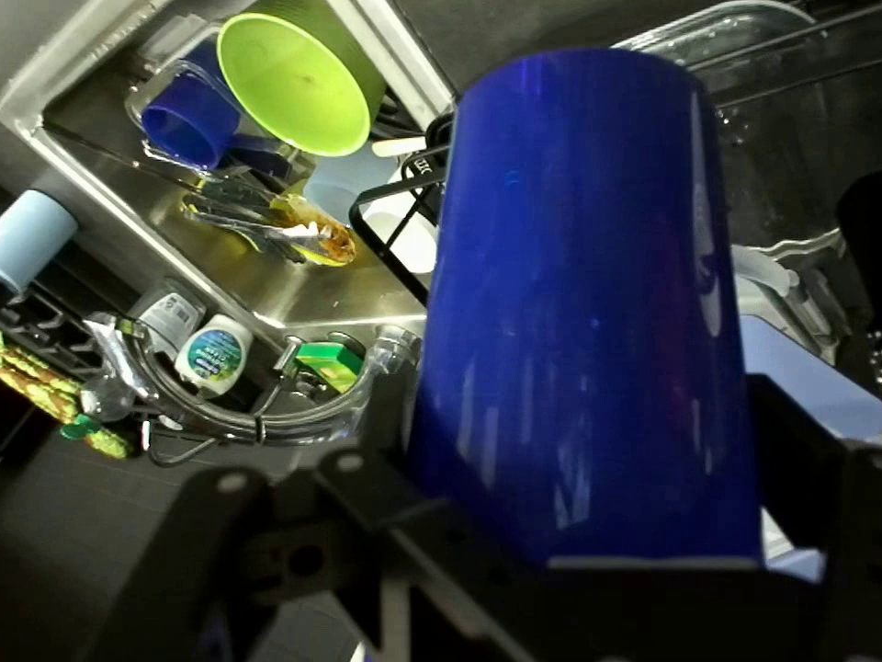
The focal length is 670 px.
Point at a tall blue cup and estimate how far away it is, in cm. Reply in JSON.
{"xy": [582, 438], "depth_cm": 11.6}
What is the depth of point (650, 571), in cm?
9.5
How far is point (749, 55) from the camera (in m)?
0.27
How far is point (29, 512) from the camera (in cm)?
134.5
